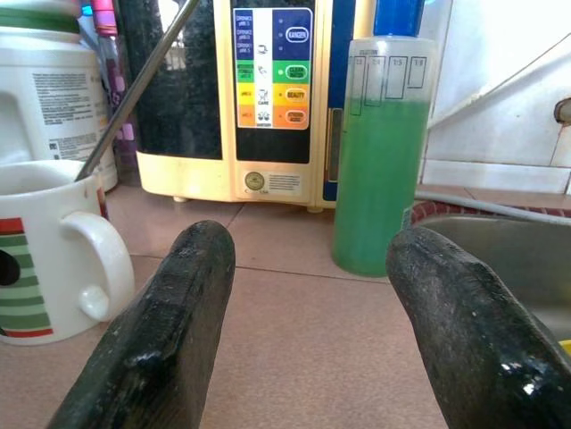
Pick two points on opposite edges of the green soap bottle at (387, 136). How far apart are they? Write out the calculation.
Actual size ≈ 5.6 cm
Opposite edges: (342, 133), (424, 140)
Apparent size = √((424 - 342)² + (140 - 133)²) = 82 px
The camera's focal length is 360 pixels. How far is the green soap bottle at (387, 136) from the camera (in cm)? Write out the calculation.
Distance = focal length × actual size / apparent size = 360 × 5.6 / 82 = 24.6 cm
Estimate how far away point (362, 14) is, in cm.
28.4
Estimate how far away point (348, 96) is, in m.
0.248
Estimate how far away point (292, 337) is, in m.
0.218
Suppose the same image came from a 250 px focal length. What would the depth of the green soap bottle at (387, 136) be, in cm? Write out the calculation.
Distance = focal length × actual size / apparent size = 250 × 5.6 / 82 = 17.1 cm
